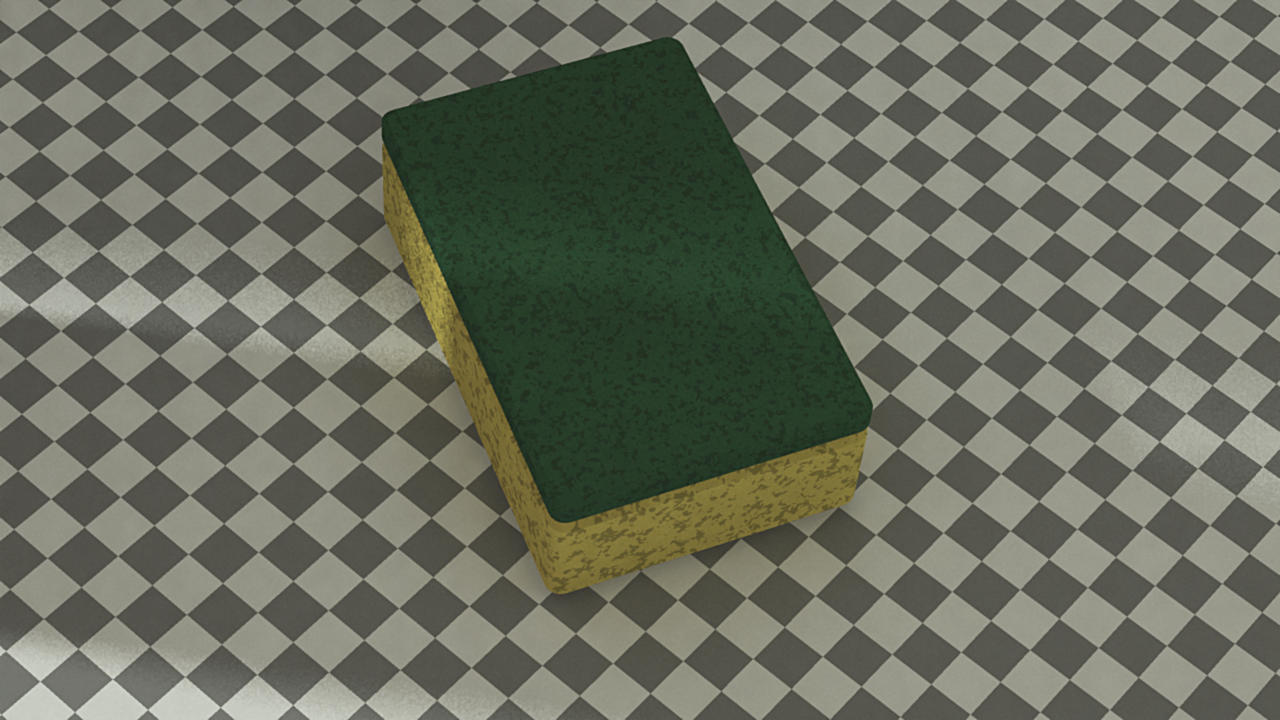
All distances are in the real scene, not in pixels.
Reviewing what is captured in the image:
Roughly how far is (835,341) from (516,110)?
7.1 cm

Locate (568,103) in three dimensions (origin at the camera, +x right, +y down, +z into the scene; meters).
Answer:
(-0.012, -0.044, 0.497)

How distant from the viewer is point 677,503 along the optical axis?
46.2 centimetres

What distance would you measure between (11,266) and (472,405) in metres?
0.088

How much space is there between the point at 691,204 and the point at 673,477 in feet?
0.178

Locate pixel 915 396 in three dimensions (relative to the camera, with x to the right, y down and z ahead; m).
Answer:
(0.048, 0.006, 0.501)

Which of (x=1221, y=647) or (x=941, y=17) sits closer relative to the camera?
(x=1221, y=647)

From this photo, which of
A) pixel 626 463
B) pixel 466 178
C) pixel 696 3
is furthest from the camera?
pixel 696 3

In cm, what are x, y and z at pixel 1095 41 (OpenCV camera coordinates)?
(8.7, -6.1, 55.1)

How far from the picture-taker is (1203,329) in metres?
0.513

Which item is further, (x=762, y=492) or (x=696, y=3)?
(x=696, y=3)

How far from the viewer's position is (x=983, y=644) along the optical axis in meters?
0.473

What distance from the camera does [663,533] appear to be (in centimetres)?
46.8

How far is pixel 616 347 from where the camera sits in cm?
46.7

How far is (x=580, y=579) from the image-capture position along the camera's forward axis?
0.470 metres

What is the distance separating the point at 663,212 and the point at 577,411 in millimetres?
43

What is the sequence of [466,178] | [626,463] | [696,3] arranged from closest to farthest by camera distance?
[626,463] < [466,178] < [696,3]

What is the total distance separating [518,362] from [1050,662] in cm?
10.0

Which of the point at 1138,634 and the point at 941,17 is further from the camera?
the point at 941,17

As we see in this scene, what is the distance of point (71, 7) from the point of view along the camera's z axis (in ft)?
1.775

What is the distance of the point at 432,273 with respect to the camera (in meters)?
0.487

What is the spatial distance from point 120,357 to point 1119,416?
0.571 feet

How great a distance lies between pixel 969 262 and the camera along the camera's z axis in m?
0.518
